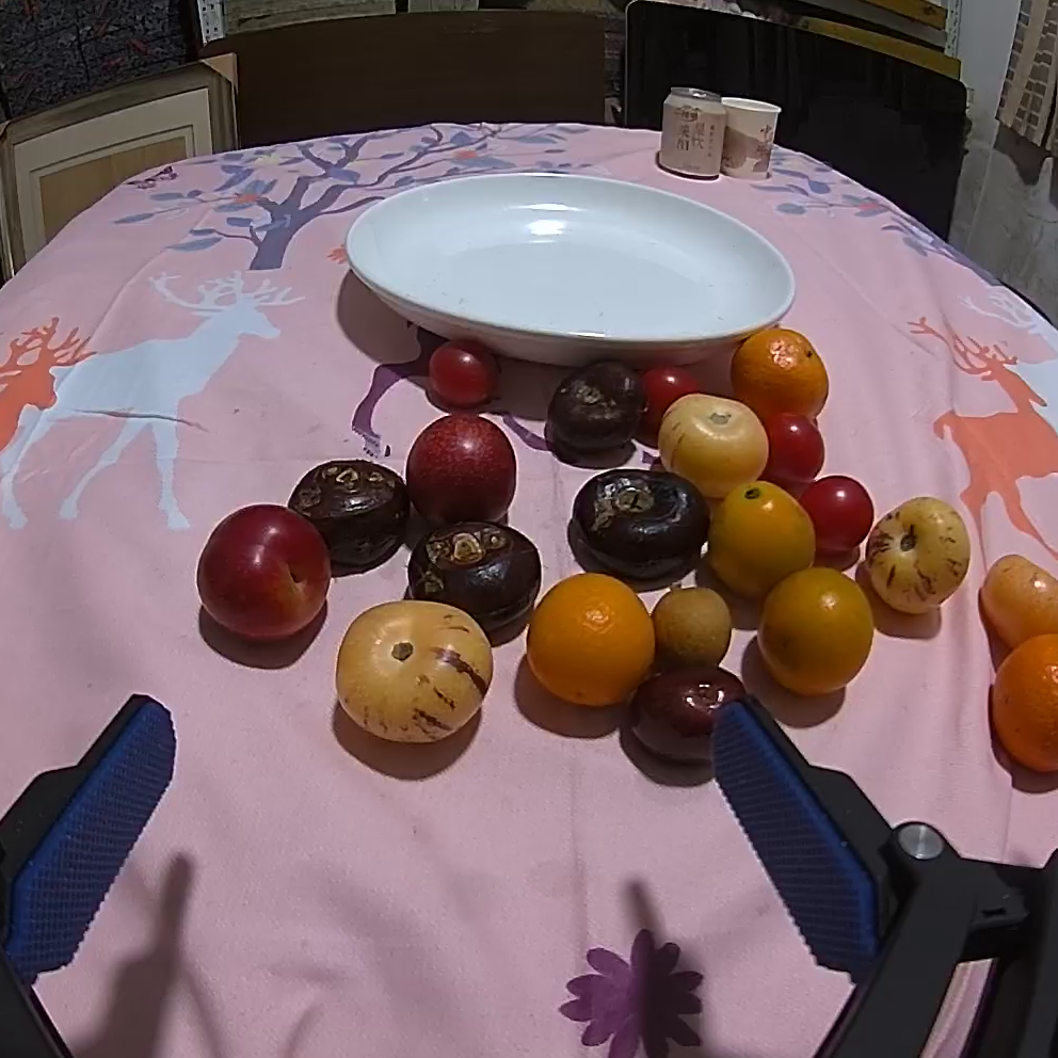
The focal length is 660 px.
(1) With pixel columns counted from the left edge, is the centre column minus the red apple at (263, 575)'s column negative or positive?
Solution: positive
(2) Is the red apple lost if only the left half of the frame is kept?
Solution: no
